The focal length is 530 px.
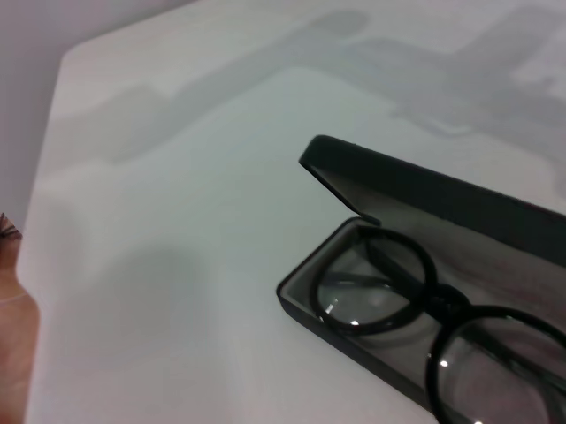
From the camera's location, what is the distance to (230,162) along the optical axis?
35.5cm

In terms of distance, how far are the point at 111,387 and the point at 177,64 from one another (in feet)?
1.024

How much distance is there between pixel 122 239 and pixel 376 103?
0.189 meters

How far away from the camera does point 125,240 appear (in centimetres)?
32.2

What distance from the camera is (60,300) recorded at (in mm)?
298

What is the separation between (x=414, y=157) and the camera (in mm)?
318

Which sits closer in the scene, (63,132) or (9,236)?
(63,132)

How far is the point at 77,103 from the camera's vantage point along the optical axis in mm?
464

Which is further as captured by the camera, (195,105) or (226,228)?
(195,105)

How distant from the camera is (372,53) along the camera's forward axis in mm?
414

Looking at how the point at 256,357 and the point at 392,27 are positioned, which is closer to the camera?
the point at 256,357

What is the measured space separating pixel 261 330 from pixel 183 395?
4.5cm

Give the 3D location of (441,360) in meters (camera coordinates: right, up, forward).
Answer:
(0.062, -0.060, 0.219)

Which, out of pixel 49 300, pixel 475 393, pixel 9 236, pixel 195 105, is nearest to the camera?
pixel 475 393

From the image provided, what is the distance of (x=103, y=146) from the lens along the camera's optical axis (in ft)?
1.329

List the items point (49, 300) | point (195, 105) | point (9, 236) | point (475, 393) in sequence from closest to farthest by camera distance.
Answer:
point (475, 393) < point (49, 300) < point (195, 105) < point (9, 236)

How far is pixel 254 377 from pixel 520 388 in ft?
0.355

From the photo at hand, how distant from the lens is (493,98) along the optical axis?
13.46 inches

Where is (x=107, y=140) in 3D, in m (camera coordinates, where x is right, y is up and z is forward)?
(-0.138, 0.055, 0.409)

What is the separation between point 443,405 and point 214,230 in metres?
0.160

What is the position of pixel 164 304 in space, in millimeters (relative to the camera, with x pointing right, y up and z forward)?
(-65, -47, 280)

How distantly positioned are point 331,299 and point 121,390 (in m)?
0.105

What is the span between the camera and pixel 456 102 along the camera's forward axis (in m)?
0.347
